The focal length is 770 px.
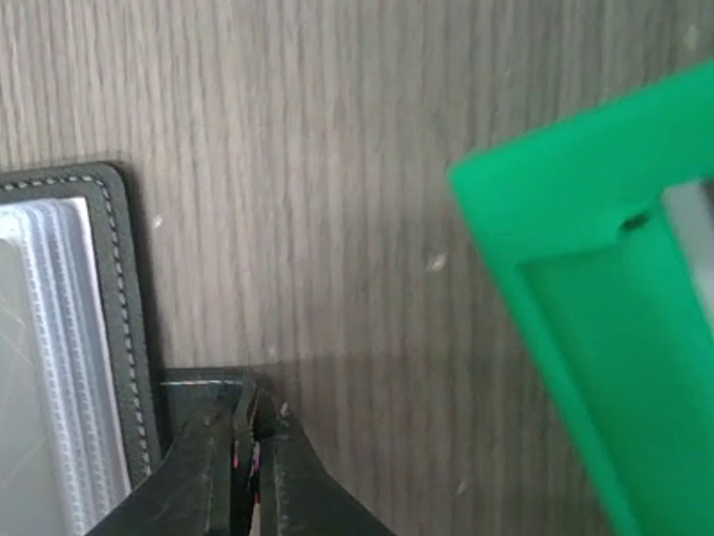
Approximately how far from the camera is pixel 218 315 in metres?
0.148

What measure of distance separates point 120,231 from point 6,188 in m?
0.024

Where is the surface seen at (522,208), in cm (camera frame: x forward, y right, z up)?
(10.3, 2.1, 0.7)

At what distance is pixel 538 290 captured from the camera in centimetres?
11.0

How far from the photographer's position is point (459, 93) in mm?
139

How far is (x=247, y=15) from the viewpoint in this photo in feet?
0.454

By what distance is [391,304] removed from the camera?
0.146 metres

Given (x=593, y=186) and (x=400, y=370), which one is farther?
(x=400, y=370)

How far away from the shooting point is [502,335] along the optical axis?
146 mm

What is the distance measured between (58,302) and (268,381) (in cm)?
4.3

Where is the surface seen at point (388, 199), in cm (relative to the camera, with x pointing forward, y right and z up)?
(14.3, 0.5, 1.2)

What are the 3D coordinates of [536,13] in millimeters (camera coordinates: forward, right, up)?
(136, 29, 42)

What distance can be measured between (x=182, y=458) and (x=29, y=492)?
0.059m

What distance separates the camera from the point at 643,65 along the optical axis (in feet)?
0.448

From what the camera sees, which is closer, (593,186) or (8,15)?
(593,186)

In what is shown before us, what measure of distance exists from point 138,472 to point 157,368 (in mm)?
21

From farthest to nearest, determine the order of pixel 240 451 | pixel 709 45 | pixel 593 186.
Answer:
pixel 709 45, pixel 240 451, pixel 593 186

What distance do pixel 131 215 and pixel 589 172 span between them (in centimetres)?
8.7

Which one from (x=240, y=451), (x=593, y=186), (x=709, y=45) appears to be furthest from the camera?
(x=709, y=45)

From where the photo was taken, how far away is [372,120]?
0.140 metres

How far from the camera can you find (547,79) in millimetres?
138

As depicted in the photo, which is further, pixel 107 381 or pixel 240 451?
pixel 107 381

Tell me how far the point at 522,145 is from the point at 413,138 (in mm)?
44
